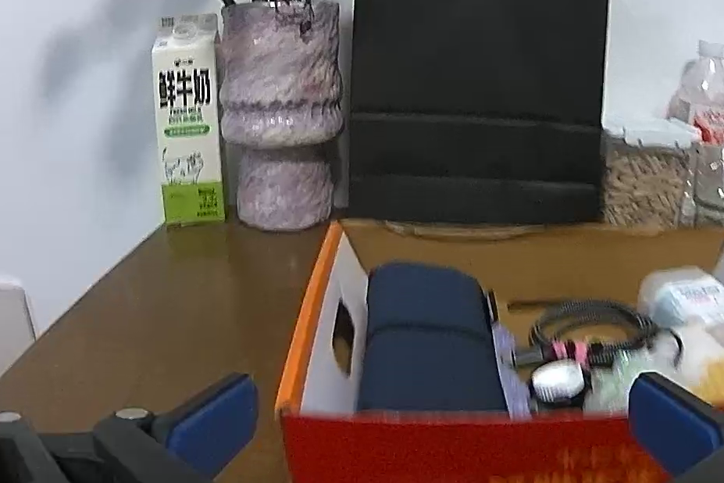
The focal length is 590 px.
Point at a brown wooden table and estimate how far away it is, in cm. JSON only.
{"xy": [161, 305], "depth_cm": 44.2}
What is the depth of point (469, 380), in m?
0.28
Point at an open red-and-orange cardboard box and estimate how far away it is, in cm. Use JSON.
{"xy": [465, 474], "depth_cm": 23.4}
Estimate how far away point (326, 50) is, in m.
0.56
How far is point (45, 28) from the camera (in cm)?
63.1
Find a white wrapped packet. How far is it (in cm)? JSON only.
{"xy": [700, 302], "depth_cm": 38.2}
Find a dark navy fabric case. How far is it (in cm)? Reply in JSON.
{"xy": [430, 348], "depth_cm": 29.2}
